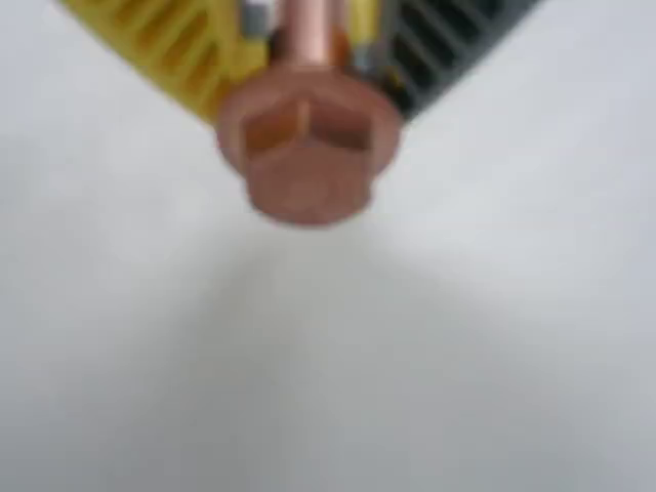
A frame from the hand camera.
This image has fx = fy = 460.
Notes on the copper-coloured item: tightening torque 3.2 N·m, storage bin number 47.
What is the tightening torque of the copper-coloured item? 3.2 N·m
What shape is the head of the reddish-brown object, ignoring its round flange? Hexagonal
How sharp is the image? The image is blurry, with soft edges throughout.
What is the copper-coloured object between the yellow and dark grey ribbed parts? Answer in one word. Bolt
In this picture, how far from the camera is the surface at column 413, row 362? 16.5 centimeters
Estimate depth: the surface at column 73, row 317. 17.1 centimeters
Compute the depth of the copper bolt near column 306, row 154 in camera coordinates. 6.5 centimeters
